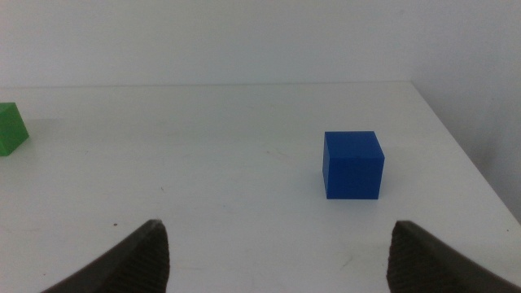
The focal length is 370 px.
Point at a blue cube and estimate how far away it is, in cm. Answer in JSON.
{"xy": [352, 164], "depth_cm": 35.0}
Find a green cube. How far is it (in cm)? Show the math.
Location: (11, 128)
Edge pixels: (14, 102), (14, 149)
Size in the image = 149 - 102 = 47 px
Physical size ≈ 6.0 cm
Distance from the camera = focal length * physical size / size in the image = 370 * 6.0 / 47 = 47.2 cm
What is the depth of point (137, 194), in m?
0.39
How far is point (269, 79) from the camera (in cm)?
63.1
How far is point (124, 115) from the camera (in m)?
0.55
